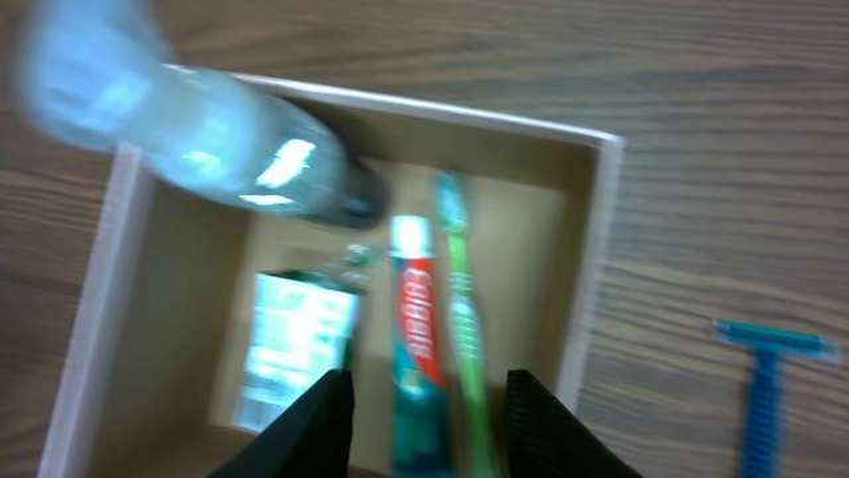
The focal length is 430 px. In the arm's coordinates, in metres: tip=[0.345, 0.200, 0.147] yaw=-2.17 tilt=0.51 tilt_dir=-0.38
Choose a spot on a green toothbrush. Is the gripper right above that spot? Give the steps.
Green toothbrush: at (467, 340)
Going straight down, the gripper lands at: (455, 318)
Error right in the image ≈ 0.008 m
Error up in the image ≈ -0.013 m
Image right, in the arm's axes = (cos(yaw), sin(yaw)) = (cos(-2.17), sin(-2.17)) = (-0.564, -0.826)
Image up, in the arm's axes = (-sin(yaw), cos(yaw)) = (0.826, -0.564)
Move = error right × image right + error up × image up = 0.008 × (-0.564, -0.826) + (-0.013) × (0.826, -0.564) = (-0.015, 0.001) m
Target = tip + move = (0.345, 0.200) + (-0.015, 0.001) = (0.330, 0.201) m
Length of the move = √((-0.015)² + 0.001²) = 0.015 m
Lined up (within 0.02 m)? 0.015 < 0.02, so yes
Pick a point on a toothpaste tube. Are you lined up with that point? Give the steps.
Toothpaste tube: at (422, 453)
Going straight down, the gripper lands at: (455, 318)
Error right in the image ≈ -0.017 m
Error up in the image ≈ -0.072 m
Image right, in the arm's axes = (cos(yaw), sin(yaw)) = (cos(-2.17), sin(-2.17)) = (-0.564, -0.826)
Image up, in the arm's axes = (-sin(yaw), cos(yaw)) = (0.826, -0.564)
Move = error right × image right + error up × image up = -0.017 × (-0.564, -0.826) + (-0.072) × (0.826, -0.564) = (-0.050, 0.055) m
Target = tip + move = (0.345, 0.200) + (-0.050, 0.055) = (0.295, 0.255) m
Length of the move = √((-0.050)² + 0.055²) = 0.074 m
Lined up (within 0.02 m)? 0.074 ≥ 0.02, so no
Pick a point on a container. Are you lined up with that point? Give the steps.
Container: at (151, 376)
Going straight down, the gripper lands at: (455, 318)
Error right in the image ≈ -0.144 m
Error up in the image ≈ -0.025 m
Image right, in the arm's axes = (cos(yaw), sin(yaw)) = (cos(-2.17), sin(-2.17)) = (-0.564, -0.826)
Image up, in the arm's axes = (-sin(yaw), cos(yaw)) = (0.826, -0.564)
Move = error right × image right + error up × image up = -0.144 × (-0.564, -0.826) + (-0.025) × (0.826, -0.564) = (0.061, 0.133) m
Target = tip + move = (0.345, 0.200) + (0.061, 0.133) = (0.406, 0.333) m
Length of the move = √(0.061² + 0.133²) = 0.146 m
Lined up (within 0.02 m)? 0.146 ≥ 0.02, so no
